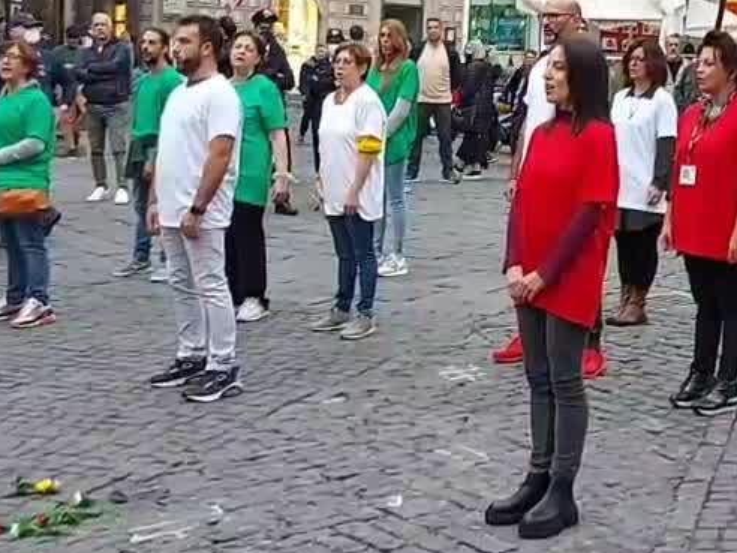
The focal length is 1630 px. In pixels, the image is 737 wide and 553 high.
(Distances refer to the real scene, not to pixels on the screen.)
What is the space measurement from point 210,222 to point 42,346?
202 centimetres

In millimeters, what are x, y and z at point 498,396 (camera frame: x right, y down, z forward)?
(645, 597, 8128)

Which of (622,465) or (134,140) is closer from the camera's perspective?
(622,465)

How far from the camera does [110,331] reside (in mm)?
10130

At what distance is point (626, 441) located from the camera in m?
7.22

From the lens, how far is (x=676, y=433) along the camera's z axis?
7.35 m

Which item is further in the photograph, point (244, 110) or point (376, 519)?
point (244, 110)

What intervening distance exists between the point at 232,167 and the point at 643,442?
2.65 metres

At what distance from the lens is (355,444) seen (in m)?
7.25

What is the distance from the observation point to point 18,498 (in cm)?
659

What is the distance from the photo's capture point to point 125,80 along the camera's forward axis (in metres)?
16.3

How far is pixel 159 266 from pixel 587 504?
6438 millimetres

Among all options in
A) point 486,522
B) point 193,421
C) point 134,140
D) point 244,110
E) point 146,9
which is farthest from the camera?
point 146,9

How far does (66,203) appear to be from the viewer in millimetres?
16827

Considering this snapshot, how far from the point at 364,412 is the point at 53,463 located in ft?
4.96

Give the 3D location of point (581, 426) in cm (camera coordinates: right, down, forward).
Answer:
(78, 55, 591)

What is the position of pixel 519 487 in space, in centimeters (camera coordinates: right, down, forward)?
(59, 82, 636)

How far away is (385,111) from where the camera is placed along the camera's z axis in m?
10.6

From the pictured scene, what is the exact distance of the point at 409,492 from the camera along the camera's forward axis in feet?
21.2

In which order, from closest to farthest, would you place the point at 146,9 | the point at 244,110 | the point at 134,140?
the point at 244,110
the point at 134,140
the point at 146,9

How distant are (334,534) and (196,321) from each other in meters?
2.68

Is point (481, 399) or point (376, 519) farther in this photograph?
point (481, 399)

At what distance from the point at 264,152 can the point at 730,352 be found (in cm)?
338
